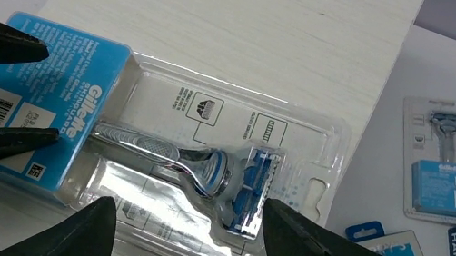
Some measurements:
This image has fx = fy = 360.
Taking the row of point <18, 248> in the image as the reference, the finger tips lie above it.
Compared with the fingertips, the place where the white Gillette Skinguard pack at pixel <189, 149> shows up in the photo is higher.
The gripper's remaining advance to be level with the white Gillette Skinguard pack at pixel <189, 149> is 37 millimetres.
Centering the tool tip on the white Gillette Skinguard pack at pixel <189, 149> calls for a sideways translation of 3 millimetres right.
